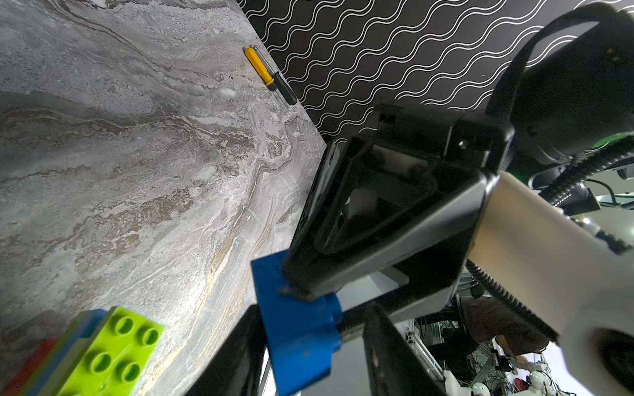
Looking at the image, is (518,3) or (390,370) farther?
(518,3)

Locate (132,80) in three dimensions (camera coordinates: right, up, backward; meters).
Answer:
(-0.220, 0.132, -0.280)

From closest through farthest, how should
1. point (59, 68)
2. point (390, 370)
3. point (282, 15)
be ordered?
1. point (390, 370)
2. point (59, 68)
3. point (282, 15)

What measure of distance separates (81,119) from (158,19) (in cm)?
19.1

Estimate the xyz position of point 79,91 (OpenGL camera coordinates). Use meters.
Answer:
(-0.237, 0.100, -0.235)

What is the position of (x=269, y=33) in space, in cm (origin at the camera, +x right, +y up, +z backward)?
(-11.8, 38.3, -57.4)

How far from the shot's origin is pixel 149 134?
0.28 m

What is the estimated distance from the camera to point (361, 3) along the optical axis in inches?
18.98

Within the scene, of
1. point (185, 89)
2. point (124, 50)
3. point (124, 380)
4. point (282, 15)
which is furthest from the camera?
point (282, 15)

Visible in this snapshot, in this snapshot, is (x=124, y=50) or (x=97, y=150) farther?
(x=124, y=50)

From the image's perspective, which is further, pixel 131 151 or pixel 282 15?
pixel 282 15

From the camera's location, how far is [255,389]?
0.09 metres

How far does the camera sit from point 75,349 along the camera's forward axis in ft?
0.45

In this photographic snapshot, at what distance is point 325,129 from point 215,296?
52.0 cm

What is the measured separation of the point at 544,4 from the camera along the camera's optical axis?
1.332 feet

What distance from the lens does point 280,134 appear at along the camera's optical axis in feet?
1.64

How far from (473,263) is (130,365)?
193 millimetres

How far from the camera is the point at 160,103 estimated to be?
301 millimetres

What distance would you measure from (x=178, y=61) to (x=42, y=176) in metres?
0.22

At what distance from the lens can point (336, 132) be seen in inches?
27.37

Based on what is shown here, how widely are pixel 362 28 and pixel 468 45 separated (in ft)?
0.72

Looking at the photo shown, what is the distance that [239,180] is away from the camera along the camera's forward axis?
377 mm

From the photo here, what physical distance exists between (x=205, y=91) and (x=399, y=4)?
41.1 cm
